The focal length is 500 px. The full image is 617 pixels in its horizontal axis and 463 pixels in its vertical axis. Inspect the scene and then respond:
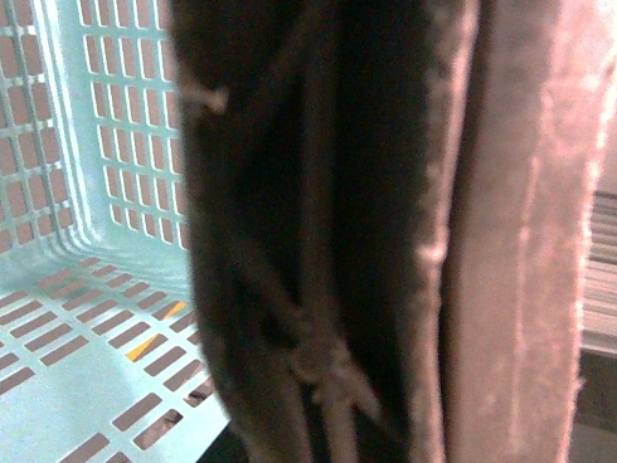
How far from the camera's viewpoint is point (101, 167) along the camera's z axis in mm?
336

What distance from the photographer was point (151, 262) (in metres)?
0.324

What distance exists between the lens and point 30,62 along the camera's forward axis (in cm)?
28.7

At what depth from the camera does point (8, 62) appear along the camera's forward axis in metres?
0.277

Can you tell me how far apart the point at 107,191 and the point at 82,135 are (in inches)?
1.64

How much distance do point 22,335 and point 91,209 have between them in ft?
0.332

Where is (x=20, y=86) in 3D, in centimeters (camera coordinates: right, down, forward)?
(-16.6, -8.4, 28.7)

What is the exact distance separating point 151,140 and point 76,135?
0.171ft

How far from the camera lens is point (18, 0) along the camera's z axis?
0.271 m

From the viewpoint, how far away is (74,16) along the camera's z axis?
0.943 feet

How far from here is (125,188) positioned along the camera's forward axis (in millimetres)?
338

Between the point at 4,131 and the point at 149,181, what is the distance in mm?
86

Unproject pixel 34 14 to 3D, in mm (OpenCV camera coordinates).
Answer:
(-155, -123, 280)

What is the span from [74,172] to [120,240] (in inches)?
2.09

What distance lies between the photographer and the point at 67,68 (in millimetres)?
299

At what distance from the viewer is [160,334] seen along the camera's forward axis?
0.889 feet

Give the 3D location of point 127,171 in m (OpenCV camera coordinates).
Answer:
(-0.119, -0.040, 0.332)

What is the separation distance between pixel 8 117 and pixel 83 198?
70 millimetres
